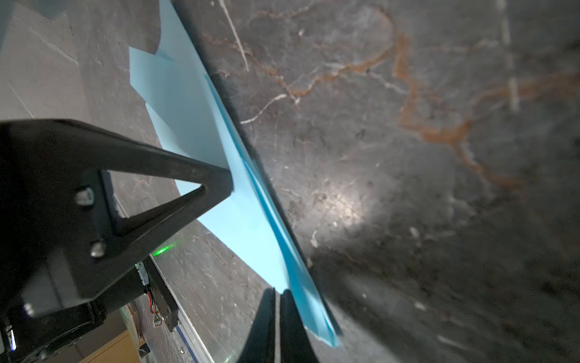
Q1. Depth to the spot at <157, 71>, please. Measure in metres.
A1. 0.152 meters.

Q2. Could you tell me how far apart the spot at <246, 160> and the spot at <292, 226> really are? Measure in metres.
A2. 0.039 meters.

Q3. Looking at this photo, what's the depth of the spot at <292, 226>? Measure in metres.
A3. 0.100 meters.

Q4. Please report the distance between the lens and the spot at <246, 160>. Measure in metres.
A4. 0.107 meters.

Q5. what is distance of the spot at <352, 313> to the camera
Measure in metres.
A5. 0.089 meters.

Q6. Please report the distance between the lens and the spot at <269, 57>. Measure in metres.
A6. 0.085 meters.

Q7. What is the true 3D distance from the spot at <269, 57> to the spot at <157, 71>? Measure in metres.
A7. 0.113 meters.

